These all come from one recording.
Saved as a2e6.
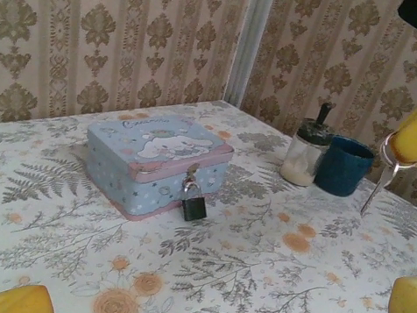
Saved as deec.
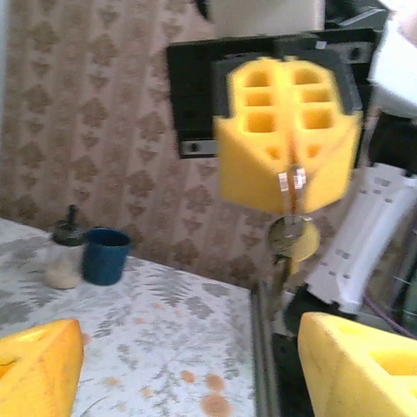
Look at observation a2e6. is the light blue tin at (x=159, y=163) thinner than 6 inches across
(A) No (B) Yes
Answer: A
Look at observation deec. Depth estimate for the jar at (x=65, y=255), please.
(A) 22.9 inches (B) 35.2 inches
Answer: A
